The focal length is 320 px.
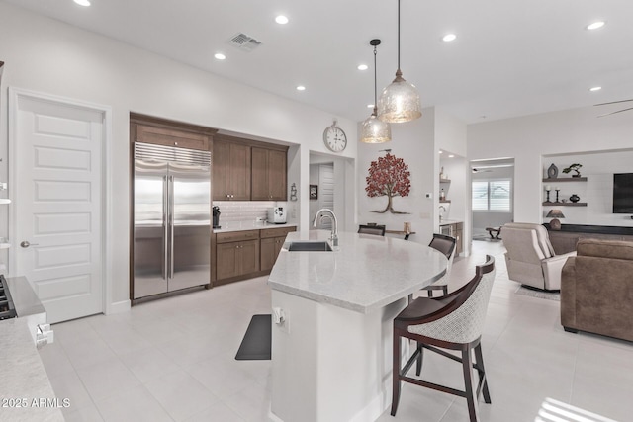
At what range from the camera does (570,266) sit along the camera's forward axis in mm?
3203

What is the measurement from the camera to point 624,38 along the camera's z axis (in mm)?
3512

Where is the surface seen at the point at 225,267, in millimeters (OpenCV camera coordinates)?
(-1397, 861, 4875)

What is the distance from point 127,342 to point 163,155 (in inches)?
88.5

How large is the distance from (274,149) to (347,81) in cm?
186

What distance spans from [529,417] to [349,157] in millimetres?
5558

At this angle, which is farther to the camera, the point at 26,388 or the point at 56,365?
the point at 56,365

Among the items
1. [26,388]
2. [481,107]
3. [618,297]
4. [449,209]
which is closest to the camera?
[26,388]

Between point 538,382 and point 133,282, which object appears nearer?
point 538,382

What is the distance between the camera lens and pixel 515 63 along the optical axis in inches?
164

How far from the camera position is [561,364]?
8.50 ft

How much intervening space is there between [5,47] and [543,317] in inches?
241

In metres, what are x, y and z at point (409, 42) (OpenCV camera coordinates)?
(1.06, -1.91, 3.62)

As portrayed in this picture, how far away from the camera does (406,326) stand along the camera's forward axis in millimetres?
1836

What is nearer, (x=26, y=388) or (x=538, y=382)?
(x=26, y=388)

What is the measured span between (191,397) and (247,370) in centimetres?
46

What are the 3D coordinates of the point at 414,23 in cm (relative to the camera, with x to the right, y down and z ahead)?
(100, -190, 323)

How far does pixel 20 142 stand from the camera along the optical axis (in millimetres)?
3072

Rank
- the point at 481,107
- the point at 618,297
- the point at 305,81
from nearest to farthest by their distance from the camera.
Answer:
1. the point at 618,297
2. the point at 305,81
3. the point at 481,107

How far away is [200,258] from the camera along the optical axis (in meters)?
4.49

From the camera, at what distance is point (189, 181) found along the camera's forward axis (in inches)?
170

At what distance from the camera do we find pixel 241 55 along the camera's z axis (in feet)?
13.0

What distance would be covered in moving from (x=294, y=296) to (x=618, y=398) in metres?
2.33
